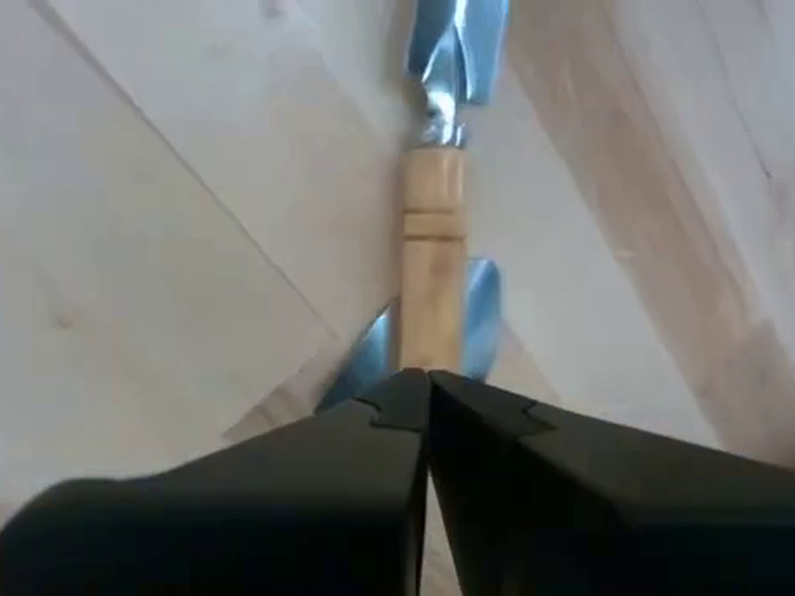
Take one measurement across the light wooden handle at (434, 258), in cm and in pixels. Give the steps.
Actual span ≈ 1.7 cm
Opposite edges: (403, 257), (464, 259)
Apparent span = √((464 - 403)² + (259 - 257)²) = 61 px
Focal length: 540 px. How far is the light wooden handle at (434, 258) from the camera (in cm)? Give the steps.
Distance = focal length × actual span / apparent span = 540 × 1.7 / 61 = 15.0 cm
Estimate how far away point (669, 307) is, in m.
0.185
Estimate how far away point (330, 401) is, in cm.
15.6
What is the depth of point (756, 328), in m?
0.199
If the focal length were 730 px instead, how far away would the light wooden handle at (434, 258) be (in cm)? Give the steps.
Distance = focal length × actual span / apparent span = 730 × 1.7 / 61 = 20.3 cm
